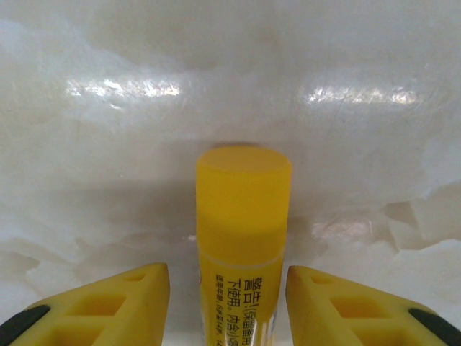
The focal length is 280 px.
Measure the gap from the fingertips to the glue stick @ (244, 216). roughly 0.036 meters
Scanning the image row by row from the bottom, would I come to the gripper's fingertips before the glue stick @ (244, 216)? yes
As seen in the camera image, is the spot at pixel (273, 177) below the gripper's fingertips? no
